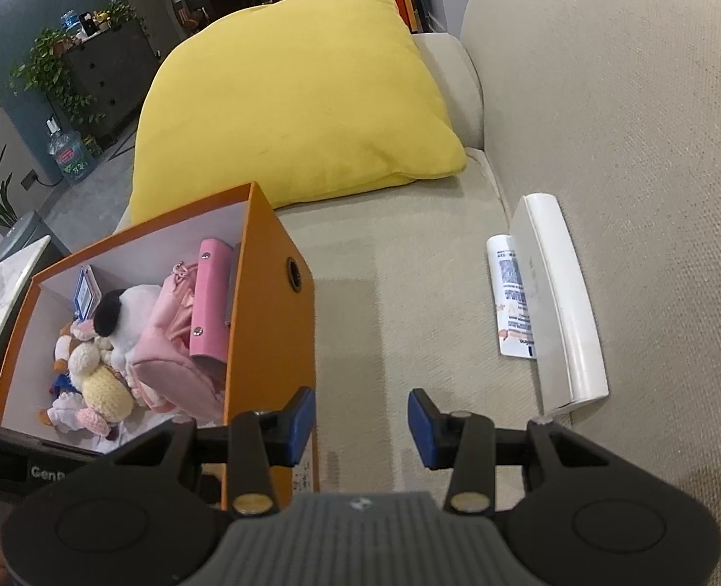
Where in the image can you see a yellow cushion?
[290, 93]

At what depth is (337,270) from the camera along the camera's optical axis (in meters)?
0.35

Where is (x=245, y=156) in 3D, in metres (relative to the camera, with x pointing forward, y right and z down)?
(0.389, -0.131, -0.157)

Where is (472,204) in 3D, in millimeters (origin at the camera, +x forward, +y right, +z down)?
(370, 117, -94)

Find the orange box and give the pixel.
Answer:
(275, 312)

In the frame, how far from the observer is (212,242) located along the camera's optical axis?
0.28m

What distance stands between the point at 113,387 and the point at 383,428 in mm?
234

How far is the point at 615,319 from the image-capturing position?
0.621 ft

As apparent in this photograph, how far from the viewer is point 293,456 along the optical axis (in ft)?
0.28

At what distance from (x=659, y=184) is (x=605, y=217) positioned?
54 millimetres

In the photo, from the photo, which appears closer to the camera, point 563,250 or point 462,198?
point 563,250

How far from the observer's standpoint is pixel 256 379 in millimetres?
190

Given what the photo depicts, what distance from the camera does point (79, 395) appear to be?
0.905ft

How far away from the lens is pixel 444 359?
27.2 centimetres

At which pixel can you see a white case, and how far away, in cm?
[561, 297], 21.8 cm

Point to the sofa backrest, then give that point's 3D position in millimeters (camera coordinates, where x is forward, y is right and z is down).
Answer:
(640, 148), at (155, 160, -85)

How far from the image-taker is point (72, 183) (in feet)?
7.25

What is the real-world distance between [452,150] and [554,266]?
0.19 m

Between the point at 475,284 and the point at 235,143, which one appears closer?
the point at 475,284

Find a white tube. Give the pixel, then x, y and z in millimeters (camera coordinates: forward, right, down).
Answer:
(512, 297), at (272, 118, 3)

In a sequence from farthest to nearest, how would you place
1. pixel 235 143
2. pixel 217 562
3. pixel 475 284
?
pixel 235 143
pixel 475 284
pixel 217 562

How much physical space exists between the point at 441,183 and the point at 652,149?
0.873 feet
